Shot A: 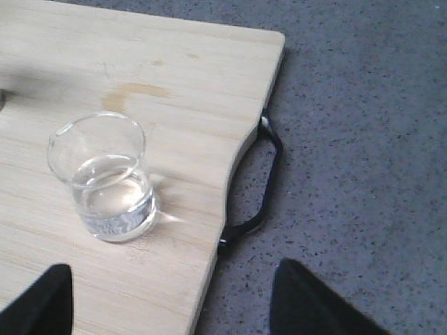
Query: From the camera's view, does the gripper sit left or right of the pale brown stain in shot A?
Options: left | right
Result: right
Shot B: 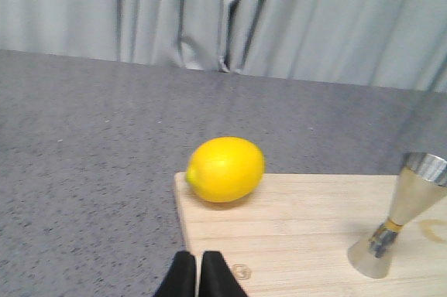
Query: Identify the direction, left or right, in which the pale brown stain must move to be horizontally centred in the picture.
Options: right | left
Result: left
